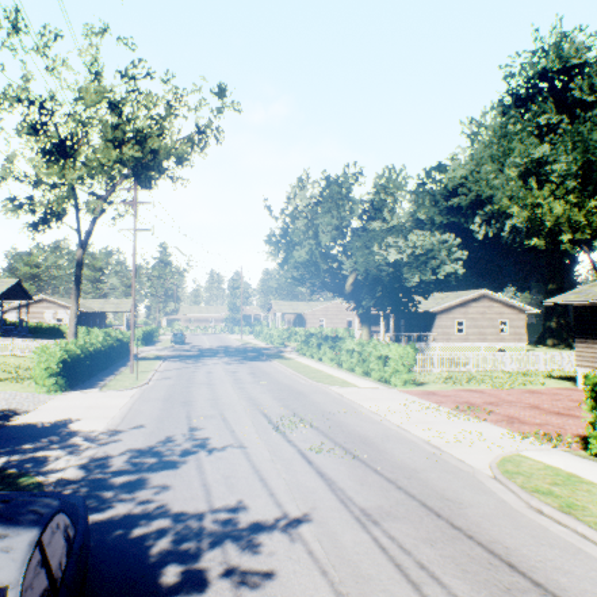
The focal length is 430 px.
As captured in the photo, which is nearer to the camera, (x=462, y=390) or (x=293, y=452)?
(x=293, y=452)

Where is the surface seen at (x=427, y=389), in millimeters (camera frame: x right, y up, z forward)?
(6317, -4574, 22906)

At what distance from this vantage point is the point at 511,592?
604 cm

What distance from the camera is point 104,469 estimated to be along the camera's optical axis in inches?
377

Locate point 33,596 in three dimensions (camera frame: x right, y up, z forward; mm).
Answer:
(-2092, -2346, 3212)

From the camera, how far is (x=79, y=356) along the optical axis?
20.9 metres

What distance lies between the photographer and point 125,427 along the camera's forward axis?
13.3 m

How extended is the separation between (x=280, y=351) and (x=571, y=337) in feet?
130

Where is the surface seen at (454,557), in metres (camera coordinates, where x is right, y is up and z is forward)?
(2.25, -3.82, 6.81)

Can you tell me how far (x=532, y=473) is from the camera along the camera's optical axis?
34.3ft

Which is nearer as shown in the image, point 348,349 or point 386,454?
point 386,454

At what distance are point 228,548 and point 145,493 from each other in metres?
2.68

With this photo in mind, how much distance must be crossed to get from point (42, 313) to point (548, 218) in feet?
212

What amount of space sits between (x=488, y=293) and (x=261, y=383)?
33.9 m

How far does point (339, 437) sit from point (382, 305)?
20.7 meters

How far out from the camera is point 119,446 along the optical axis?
11329mm

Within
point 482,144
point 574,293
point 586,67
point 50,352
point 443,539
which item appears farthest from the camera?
point 482,144

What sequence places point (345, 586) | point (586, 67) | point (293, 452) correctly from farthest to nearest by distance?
point (586, 67) > point (293, 452) > point (345, 586)

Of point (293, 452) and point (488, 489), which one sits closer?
point (488, 489)

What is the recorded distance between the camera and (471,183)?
179 feet

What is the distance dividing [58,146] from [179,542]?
27.3 m

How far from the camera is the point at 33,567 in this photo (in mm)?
3365

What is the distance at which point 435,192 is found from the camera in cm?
6236
